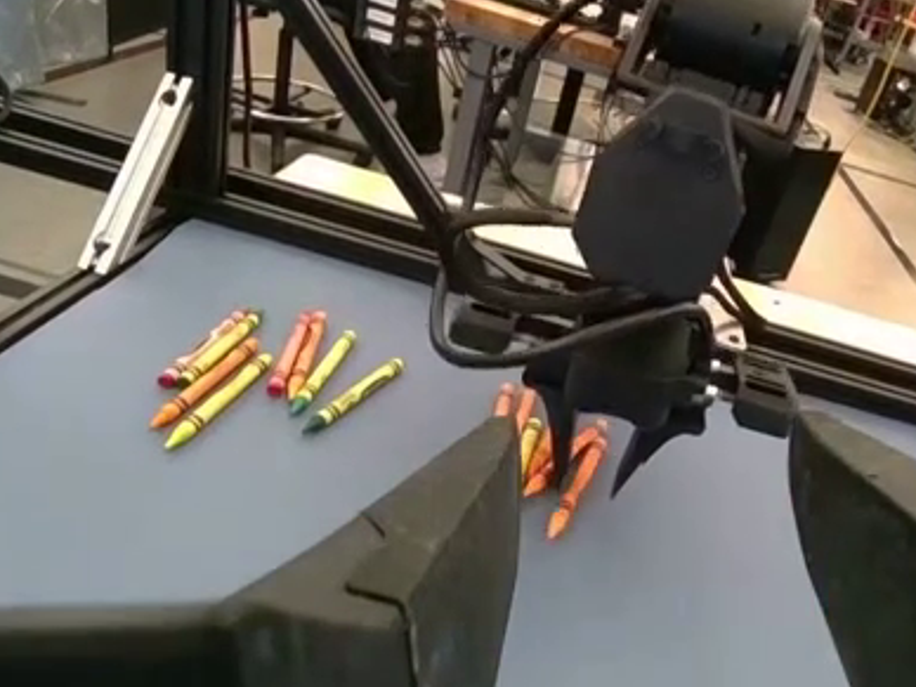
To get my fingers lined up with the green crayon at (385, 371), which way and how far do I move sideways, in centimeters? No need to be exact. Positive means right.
-13
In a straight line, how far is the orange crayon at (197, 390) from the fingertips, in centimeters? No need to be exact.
38
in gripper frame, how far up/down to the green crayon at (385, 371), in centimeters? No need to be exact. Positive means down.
14
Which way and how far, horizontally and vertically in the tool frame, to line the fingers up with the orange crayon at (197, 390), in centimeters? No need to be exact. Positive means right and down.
[-22, 12]
